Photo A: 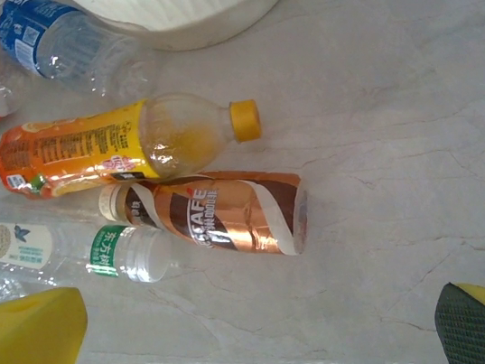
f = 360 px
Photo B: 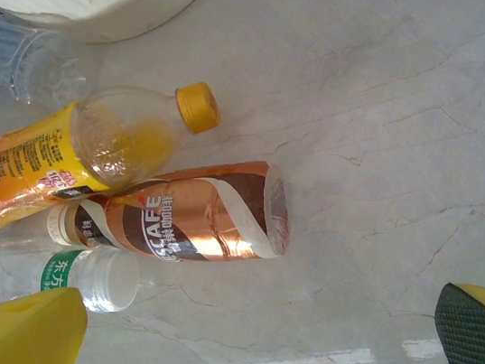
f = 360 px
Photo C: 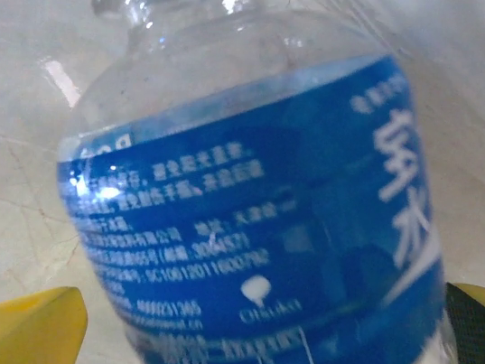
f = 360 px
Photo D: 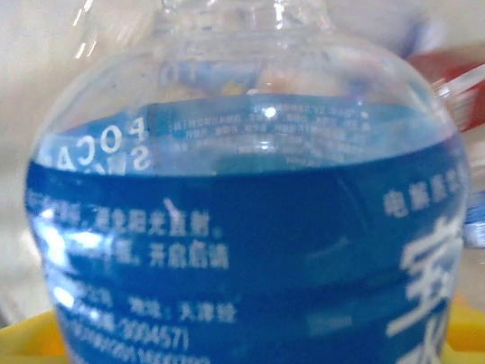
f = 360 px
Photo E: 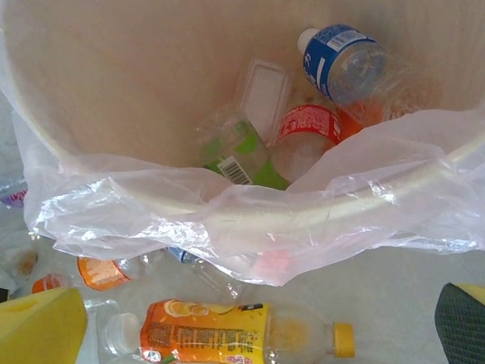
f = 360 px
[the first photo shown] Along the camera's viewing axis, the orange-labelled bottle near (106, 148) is 25.9cm out.
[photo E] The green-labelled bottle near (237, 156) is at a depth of 31.6cm.
